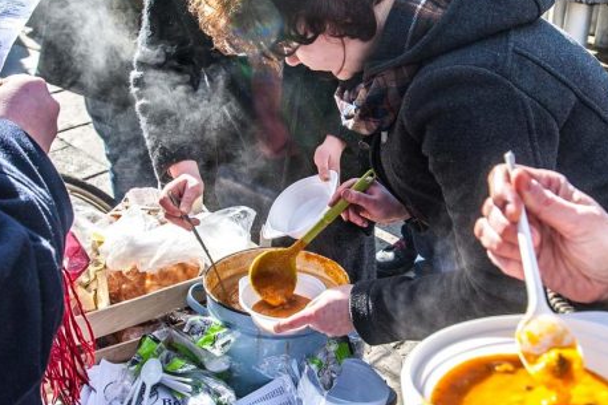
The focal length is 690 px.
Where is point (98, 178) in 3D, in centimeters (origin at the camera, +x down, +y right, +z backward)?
(-17, -145, -514)

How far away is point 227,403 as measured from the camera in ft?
6.44

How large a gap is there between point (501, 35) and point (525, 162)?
1.13ft

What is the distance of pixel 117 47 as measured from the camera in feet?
12.2

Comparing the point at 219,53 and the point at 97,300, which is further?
the point at 219,53

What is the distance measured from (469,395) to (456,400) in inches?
1.1

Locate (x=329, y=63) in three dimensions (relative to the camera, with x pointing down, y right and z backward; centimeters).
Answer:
(-41, 8, -204)

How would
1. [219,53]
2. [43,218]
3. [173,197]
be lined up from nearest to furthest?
[43,218] → [173,197] → [219,53]

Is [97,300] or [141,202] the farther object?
[141,202]

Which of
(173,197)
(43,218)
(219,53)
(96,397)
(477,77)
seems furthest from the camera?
(219,53)

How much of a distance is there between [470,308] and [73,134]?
4.68 metres

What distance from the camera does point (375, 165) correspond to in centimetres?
221

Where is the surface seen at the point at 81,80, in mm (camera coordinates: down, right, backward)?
(-634, -1146, -3783)

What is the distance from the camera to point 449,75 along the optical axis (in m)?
1.65

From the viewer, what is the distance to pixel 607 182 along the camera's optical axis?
71.2 inches

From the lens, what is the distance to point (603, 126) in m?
1.77

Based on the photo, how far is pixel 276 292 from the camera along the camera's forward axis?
2.04 metres

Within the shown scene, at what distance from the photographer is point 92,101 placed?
390cm

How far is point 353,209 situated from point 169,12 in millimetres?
1208

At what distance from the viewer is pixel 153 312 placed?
2.27 m

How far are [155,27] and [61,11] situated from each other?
101 centimetres

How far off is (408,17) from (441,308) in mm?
769

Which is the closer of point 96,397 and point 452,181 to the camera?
point 452,181
